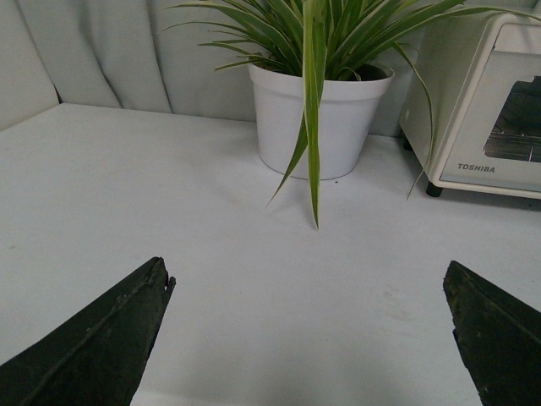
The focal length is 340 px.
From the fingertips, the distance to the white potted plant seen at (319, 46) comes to 26cm.
